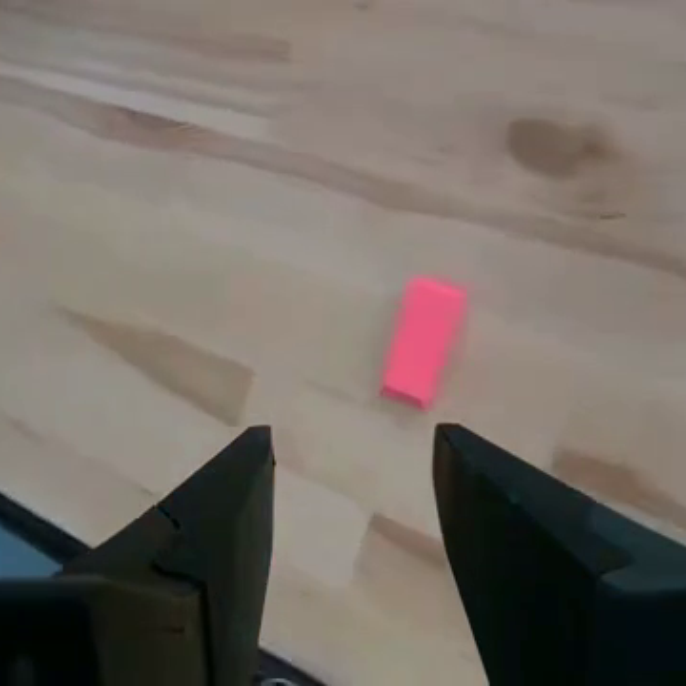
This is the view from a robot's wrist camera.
- the small flat pink-red eraser block real-world length: 49 millimetres
- the small flat pink-red eraser block span across: 23 millimetres
- depth at the small flat pink-red eraser block: 236 millimetres
